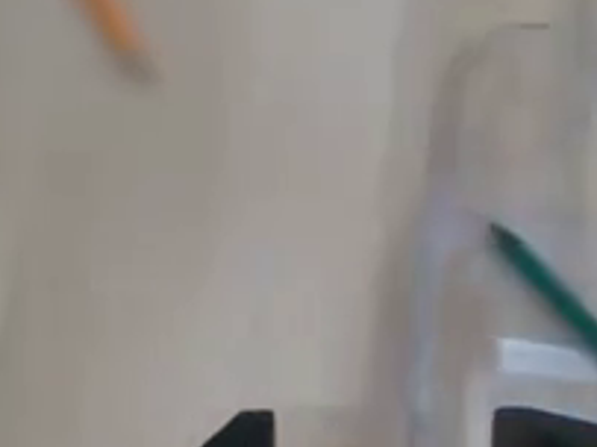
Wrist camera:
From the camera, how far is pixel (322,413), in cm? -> 34.6 centimetres
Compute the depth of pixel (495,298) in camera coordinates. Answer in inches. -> 14.6 inches
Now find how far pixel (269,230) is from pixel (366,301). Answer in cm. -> 4.6 centimetres
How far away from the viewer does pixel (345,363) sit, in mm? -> 355 millimetres
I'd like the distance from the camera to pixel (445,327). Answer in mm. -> 364 millimetres
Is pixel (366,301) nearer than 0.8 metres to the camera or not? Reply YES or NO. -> YES
